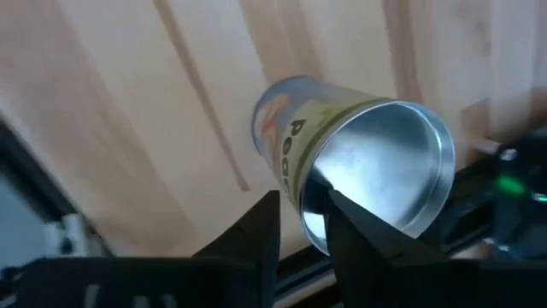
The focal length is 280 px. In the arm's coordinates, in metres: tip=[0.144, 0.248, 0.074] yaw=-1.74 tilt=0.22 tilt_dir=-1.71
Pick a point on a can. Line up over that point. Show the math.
Can: at (343, 146)
Where the gripper would land: (303, 203)
Error right in the image ≈ 0.015 m
Error up in the image ≈ 0.023 m
Image right, in the arm's axes = (cos(yaw), sin(yaw)) = (cos(-1.74), sin(-1.74)) = (-0.168, -0.986)
Image up, in the arm's axes = (-sin(yaw), cos(yaw)) = (0.986, -0.168)
Move = error right × image right + error up × image up = 0.015 × (-0.168, -0.986) + 0.023 × (0.986, -0.168) = (0.020, -0.019) m
Target = tip + move = (0.144, 0.248) + (0.020, -0.019) = (0.164, 0.229) m
Distance to move = √(0.020² + (-0.019)²) = 0.028 m
Lined up before moving (within 0.02 m)? 0.028 ≥ 0.02, so no
